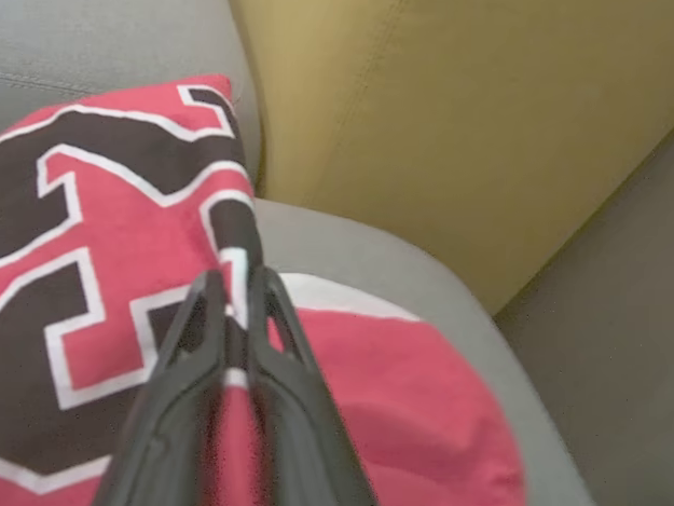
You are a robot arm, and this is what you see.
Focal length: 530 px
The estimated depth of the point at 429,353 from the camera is 0.259 m.
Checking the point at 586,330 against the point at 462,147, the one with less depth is the point at 462,147.
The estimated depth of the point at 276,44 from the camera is 0.510 m.
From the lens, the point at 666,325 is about 0.496 m away.
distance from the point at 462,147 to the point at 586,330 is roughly 0.225 m
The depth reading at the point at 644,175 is 0.517 m.
